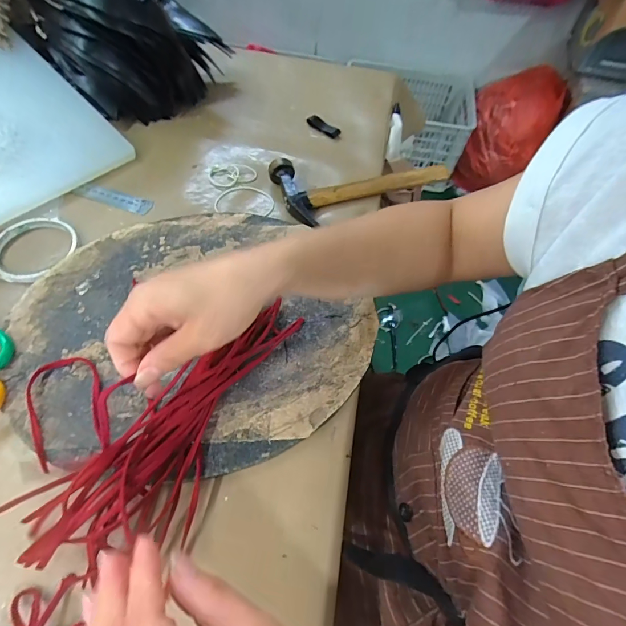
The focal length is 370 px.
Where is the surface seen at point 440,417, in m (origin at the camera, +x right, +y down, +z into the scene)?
(0.117, 0.095, 0.340)

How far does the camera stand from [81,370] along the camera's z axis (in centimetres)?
33.8

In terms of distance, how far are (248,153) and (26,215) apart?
0.928ft

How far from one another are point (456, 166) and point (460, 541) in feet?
4.41

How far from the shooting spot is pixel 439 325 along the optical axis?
3.853ft

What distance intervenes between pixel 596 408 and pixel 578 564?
0.08 m

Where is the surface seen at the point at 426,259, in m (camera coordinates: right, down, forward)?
(0.108, -0.050, 0.351)

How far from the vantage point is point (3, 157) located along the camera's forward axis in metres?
0.43

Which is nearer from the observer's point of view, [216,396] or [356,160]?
[216,396]

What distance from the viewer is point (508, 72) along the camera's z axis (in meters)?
1.33

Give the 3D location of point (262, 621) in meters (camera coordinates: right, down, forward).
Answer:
(-0.022, 0.135, 0.164)

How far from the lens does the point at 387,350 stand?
116.8cm

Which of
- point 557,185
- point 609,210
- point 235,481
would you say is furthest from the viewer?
point 235,481

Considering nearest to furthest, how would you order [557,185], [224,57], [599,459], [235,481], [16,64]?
[599,459]
[557,185]
[235,481]
[16,64]
[224,57]

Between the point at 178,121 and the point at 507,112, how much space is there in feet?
3.60

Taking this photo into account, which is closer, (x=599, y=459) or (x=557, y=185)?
(x=599, y=459)

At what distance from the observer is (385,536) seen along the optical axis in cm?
34.7

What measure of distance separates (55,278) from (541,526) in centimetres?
46.0

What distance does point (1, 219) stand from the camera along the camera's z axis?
418 mm

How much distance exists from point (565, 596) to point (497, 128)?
1.32m

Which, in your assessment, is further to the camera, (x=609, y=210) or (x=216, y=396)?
(x=216, y=396)

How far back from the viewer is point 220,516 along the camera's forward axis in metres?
0.30

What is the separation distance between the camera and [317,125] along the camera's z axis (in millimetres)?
560
